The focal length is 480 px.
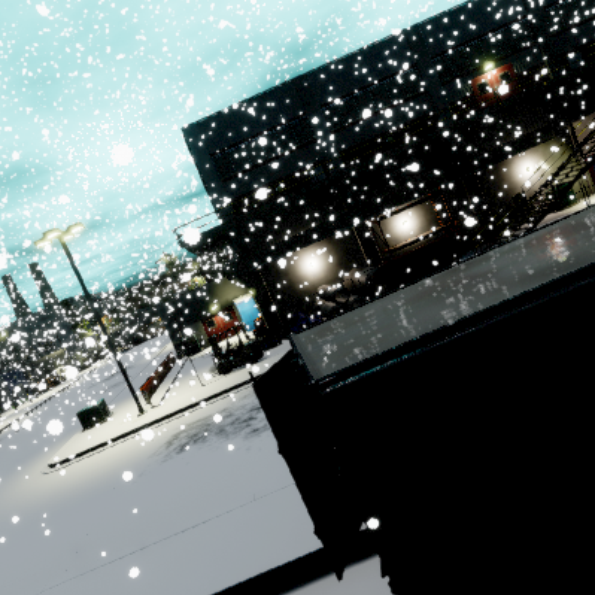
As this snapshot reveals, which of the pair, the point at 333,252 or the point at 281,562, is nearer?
the point at 281,562

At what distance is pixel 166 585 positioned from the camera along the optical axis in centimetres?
815

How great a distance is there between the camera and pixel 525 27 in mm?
34422

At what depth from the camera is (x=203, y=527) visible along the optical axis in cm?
973

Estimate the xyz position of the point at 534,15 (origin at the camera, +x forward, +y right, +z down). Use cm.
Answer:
(3411, 1537, -1852)

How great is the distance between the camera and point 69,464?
66.6 ft

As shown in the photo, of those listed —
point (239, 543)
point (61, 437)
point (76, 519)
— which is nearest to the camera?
point (239, 543)

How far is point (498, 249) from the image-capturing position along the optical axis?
6.50 m

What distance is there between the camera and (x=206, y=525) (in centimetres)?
975

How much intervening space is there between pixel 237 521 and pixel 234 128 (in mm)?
27802

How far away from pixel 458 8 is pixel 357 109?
925 centimetres

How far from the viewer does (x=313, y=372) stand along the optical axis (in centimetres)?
419

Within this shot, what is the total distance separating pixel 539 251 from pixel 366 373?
2.73m

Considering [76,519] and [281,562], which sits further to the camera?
[76,519]

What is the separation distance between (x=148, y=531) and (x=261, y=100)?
28.3 meters

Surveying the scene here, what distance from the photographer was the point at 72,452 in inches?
840

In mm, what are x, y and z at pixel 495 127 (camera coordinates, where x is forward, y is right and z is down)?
(34357, 13153, -11412)

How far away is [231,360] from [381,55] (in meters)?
22.7

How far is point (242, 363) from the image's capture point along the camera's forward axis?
2517cm

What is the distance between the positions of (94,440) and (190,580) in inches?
636

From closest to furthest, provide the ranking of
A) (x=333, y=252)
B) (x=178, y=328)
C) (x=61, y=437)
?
(x=61, y=437), (x=333, y=252), (x=178, y=328)

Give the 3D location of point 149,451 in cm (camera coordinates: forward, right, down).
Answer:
(1760, -572, 591)
